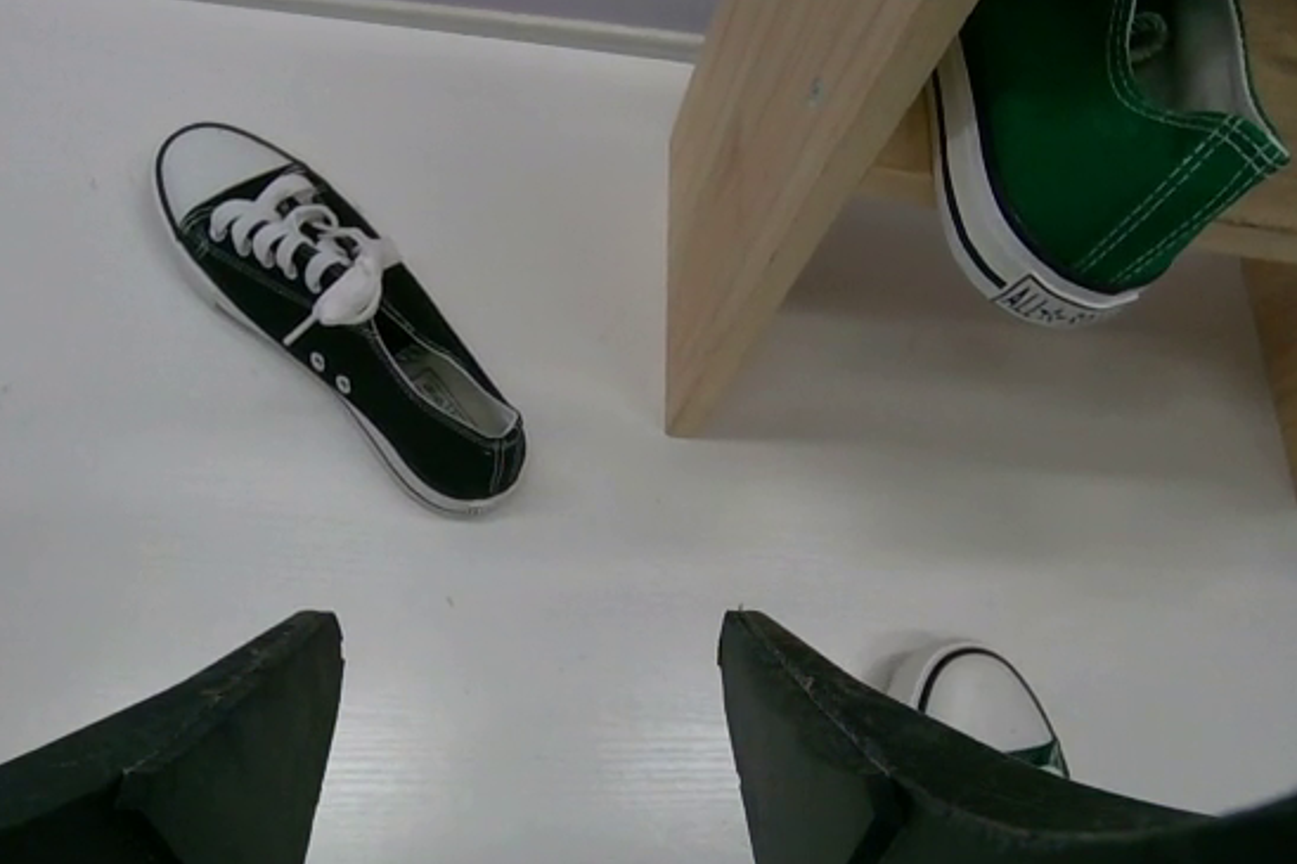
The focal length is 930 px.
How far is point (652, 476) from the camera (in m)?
0.485
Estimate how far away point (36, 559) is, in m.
0.425
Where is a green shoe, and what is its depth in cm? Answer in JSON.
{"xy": [1097, 117], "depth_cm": 25.6}
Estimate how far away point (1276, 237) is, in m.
0.317
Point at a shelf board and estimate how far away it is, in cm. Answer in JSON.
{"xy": [1272, 228], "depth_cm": 31.6}
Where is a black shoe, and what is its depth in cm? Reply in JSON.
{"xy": [278, 252], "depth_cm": 41.9}
